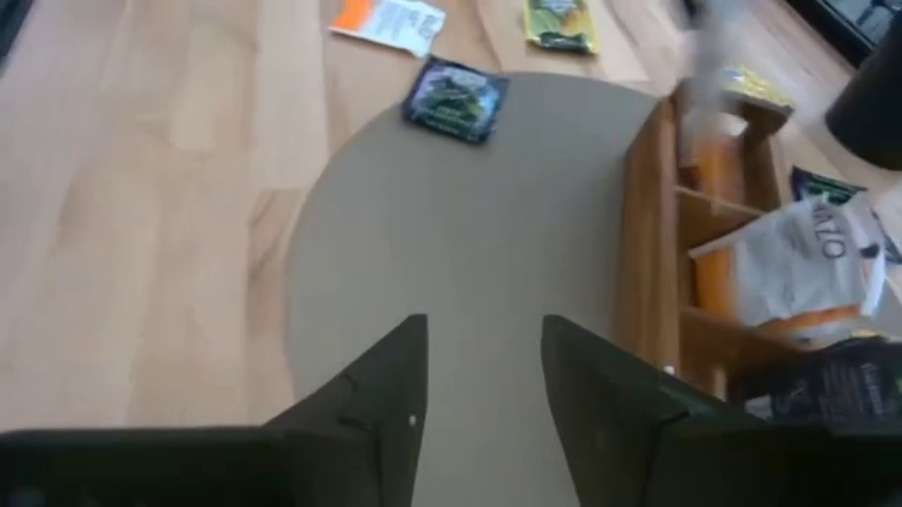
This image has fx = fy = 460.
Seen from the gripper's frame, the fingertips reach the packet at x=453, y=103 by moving 0.8 cm left, 4.3 cm up and 24.3 cm forward.
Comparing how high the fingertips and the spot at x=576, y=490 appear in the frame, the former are higher.
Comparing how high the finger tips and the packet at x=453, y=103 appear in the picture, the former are lower.
